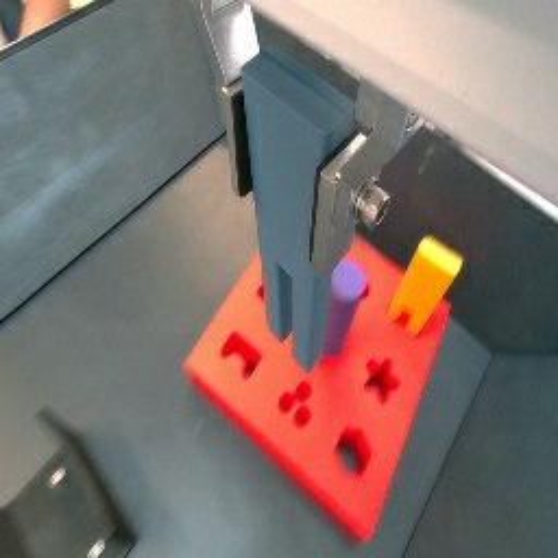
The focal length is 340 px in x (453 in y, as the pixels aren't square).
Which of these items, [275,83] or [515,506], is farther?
[515,506]

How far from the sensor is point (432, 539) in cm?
34.3

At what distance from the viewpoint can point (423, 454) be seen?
39.2cm

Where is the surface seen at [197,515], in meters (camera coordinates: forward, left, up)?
(0.362, 0.081, -0.191)

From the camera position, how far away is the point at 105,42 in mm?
497

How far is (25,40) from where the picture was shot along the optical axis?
44.8cm

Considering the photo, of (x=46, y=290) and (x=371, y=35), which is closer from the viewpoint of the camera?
(x=371, y=35)

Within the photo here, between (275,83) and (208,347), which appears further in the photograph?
(208,347)

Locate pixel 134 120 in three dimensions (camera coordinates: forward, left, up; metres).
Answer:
(0.523, 0.214, 0.183)

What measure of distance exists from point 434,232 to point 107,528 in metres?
0.437

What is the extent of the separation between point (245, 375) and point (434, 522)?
0.234 metres

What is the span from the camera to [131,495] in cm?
36.8

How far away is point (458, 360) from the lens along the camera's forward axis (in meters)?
0.441

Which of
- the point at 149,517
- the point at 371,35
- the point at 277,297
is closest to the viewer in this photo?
the point at 371,35

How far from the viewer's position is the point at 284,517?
36.3 centimetres

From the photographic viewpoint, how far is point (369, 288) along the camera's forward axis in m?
0.425

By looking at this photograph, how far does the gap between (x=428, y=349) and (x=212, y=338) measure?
250 mm

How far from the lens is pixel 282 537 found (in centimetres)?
35.6

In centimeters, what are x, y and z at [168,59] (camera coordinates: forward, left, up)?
(54.8, 16.8, 26.7)

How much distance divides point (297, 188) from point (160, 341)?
0.359 m

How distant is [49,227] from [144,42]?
0.256 meters

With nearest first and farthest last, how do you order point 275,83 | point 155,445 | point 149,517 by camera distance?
1. point 275,83
2. point 149,517
3. point 155,445

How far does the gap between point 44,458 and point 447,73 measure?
467mm
